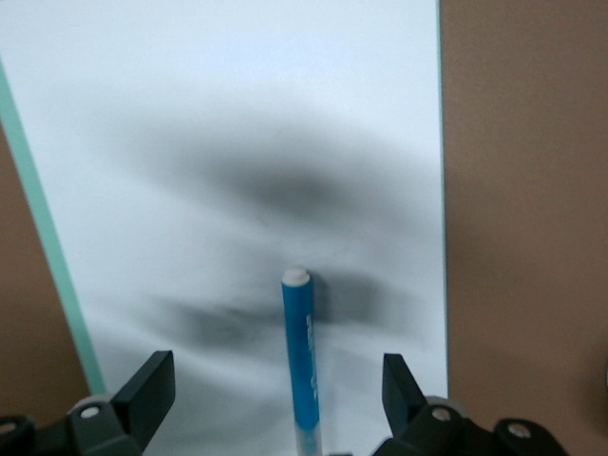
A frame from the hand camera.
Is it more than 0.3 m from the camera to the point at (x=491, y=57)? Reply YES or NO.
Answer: NO
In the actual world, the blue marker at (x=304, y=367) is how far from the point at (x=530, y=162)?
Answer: 0.164 m
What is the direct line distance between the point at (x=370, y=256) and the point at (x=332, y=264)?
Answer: 0.022 m
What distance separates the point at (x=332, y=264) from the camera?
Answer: 0.205 m
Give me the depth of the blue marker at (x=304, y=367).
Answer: 0.208 m
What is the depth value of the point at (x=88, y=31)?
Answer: 0.175 m
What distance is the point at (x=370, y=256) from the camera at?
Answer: 0.203 m
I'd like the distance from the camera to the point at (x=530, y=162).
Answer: 0.190 m
